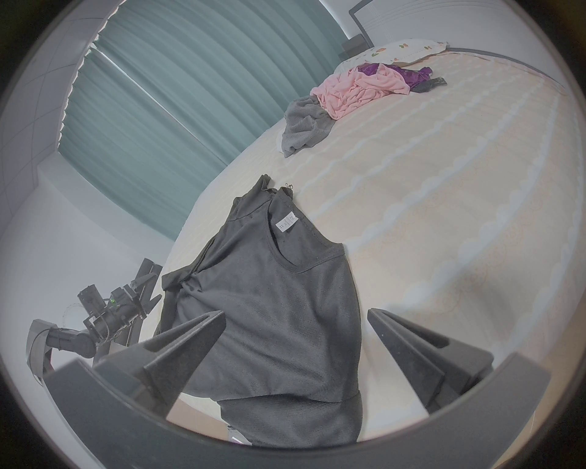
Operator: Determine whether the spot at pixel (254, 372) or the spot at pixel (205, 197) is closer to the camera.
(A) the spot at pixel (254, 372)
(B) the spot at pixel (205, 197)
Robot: (A) the spot at pixel (254, 372)
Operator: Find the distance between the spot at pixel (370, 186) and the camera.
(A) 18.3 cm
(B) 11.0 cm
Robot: (A) 18.3 cm
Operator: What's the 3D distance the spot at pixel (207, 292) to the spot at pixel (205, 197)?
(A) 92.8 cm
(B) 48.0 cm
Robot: (A) 92.8 cm
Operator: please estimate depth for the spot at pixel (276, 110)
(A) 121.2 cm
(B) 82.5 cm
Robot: (A) 121.2 cm
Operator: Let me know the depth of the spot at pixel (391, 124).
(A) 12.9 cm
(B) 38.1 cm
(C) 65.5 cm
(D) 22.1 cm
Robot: (D) 22.1 cm
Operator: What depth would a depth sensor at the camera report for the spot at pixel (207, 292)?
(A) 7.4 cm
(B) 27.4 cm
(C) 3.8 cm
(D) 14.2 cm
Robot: (B) 27.4 cm
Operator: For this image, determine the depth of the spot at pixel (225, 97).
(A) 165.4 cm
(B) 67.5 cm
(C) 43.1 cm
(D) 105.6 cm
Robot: (D) 105.6 cm
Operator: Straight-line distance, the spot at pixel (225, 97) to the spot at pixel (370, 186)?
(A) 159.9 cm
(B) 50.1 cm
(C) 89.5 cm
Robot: (A) 159.9 cm
